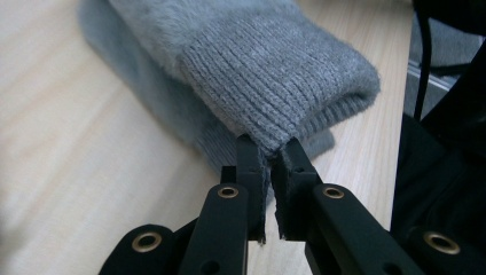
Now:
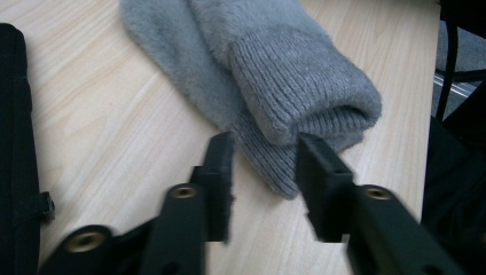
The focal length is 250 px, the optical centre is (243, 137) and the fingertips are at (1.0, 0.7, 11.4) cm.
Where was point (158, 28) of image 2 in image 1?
[118, 40]
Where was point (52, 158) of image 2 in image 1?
out of view
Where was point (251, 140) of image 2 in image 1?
[216, 155]
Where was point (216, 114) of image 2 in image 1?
[179, 128]
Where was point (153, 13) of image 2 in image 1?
[112, 24]
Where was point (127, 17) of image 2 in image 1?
[86, 28]
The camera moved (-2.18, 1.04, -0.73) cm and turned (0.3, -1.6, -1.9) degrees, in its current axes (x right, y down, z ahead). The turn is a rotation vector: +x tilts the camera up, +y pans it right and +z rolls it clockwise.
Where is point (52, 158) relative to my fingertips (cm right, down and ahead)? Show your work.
Match in image 1: out of view, so can't triangulate
Depth by eye ≈ 16.0 cm
Right of the camera ≈ -12.4 cm
Down from the camera ≈ 1.4 cm
Offset = (right, down, depth) - fingertips = (-12.4, 1.4, 16.0) - (1.0, 0.7, 11.4) = (-13.4, 0.7, 4.6) cm
Between the fingers? no
